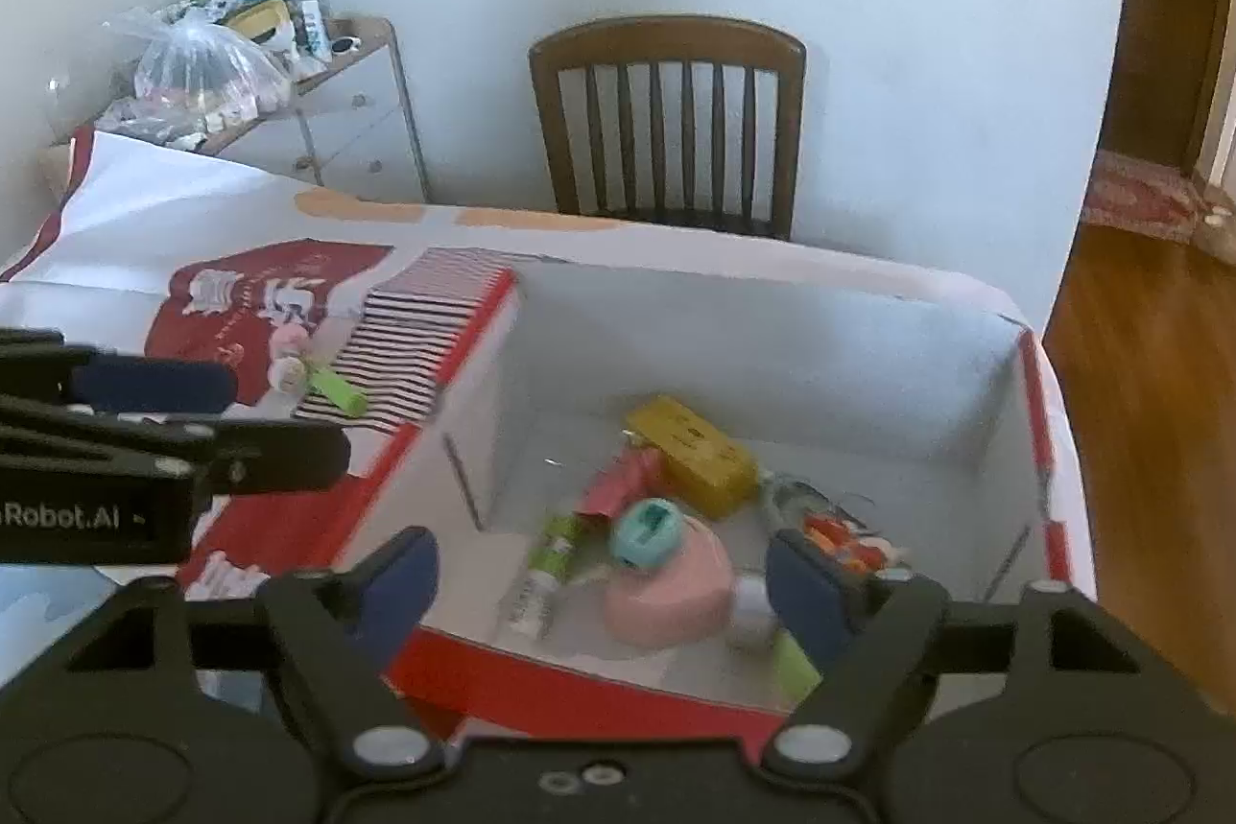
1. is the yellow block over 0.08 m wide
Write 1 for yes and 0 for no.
0
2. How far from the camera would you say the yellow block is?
approx. 0.368 m
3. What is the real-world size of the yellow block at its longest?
approx. 0.080 m
